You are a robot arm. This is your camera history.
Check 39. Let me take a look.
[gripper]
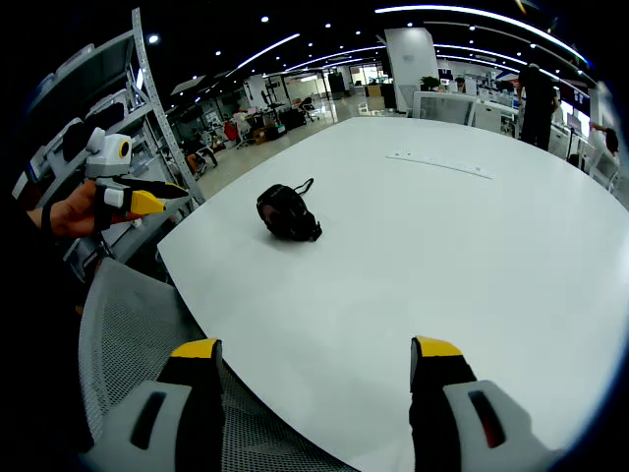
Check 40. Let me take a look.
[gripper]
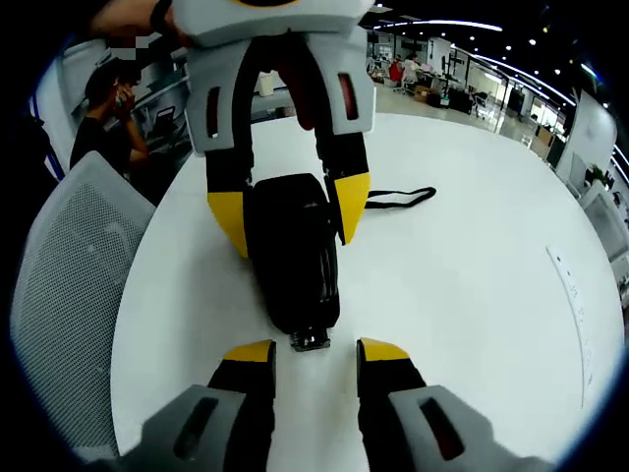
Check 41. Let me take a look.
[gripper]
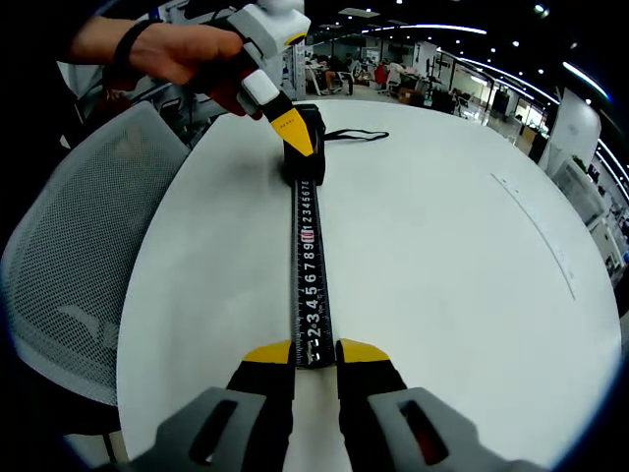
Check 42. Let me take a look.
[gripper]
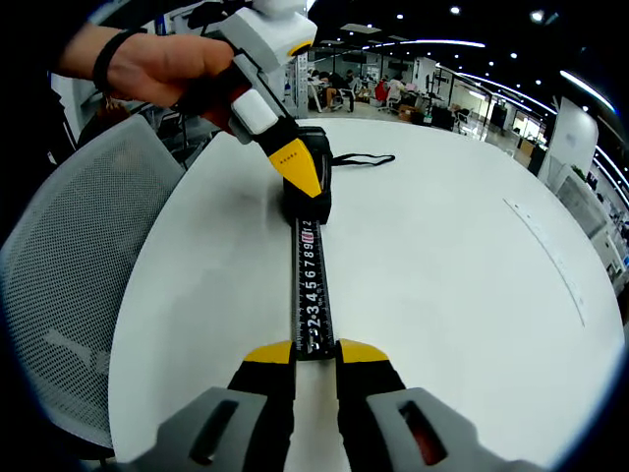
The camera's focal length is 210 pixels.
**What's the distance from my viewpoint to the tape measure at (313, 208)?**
about 0.197 m

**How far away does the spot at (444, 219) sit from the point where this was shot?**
about 0.225 m

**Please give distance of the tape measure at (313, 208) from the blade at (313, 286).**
about 0.081 m

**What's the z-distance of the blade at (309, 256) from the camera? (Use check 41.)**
about 0.159 m

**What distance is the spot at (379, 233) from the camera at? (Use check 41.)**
about 0.192 m

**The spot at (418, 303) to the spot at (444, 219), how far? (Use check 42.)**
about 0.133 m

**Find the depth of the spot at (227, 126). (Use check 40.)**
about 0.086 m

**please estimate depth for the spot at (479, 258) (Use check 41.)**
about 0.172 m

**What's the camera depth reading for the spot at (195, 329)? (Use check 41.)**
about 0.131 m

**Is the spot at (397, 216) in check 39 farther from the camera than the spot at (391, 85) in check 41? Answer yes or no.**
no

